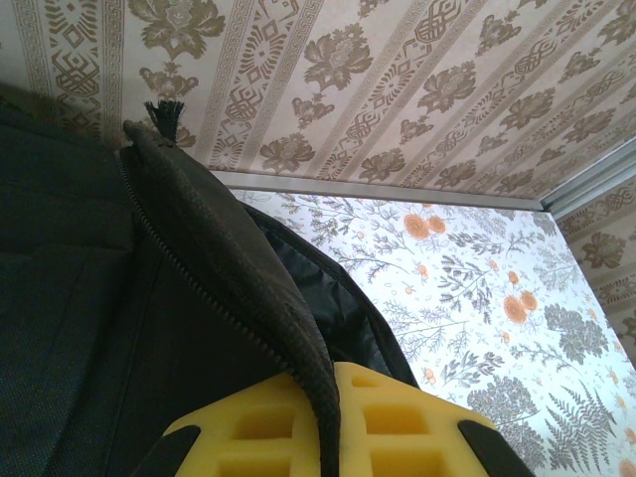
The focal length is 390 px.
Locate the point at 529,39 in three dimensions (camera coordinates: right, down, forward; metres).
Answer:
(0.210, -0.202, 0.387)

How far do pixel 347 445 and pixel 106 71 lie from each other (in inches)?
14.24

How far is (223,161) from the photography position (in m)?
0.45

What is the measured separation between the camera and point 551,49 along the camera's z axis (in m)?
0.41

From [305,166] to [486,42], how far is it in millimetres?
239

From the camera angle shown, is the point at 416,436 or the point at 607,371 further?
the point at 607,371

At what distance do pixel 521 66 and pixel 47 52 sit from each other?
449mm

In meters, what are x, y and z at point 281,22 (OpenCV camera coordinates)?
(-0.033, -0.178, 0.315)

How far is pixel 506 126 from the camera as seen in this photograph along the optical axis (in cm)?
51.3

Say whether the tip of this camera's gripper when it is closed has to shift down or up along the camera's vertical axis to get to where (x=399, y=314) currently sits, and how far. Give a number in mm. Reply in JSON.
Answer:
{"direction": "down", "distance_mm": 53}

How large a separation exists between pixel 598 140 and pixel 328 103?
469 millimetres

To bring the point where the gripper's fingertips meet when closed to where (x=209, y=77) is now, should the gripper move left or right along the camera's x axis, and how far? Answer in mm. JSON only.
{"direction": "left", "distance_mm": 103}

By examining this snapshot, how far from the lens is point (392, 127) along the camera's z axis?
0.46 metres

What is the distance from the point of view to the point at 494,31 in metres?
0.37

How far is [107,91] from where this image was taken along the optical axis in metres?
0.34

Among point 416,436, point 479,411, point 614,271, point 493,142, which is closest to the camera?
point 416,436

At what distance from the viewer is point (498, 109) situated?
47.7cm

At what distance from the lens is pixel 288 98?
38.9cm

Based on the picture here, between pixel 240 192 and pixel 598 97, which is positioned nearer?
pixel 240 192

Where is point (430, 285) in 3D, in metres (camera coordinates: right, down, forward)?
(0.139, 0.059, 0.491)

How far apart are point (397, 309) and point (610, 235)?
0.48 metres

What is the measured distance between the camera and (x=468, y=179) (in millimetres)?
618

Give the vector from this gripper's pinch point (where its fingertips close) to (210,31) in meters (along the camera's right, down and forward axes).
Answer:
(-0.091, -0.202, 0.215)

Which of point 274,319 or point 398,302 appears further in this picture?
point 398,302

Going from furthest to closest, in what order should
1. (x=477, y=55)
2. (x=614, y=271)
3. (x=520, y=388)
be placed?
(x=614, y=271)
(x=520, y=388)
(x=477, y=55)

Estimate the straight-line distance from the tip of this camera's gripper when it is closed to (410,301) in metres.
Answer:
0.39

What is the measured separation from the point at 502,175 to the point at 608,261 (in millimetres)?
259
